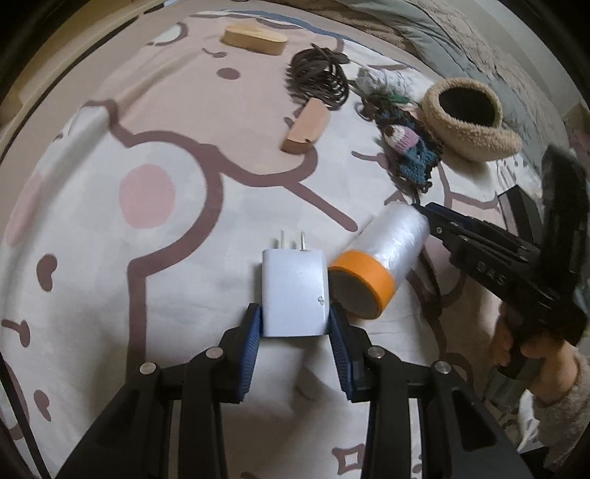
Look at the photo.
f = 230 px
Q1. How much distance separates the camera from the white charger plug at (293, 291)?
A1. About 113 millimeters.

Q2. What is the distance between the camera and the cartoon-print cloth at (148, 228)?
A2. Looks like 115 millimeters.

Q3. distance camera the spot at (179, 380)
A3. I'd estimate 64 millimeters.

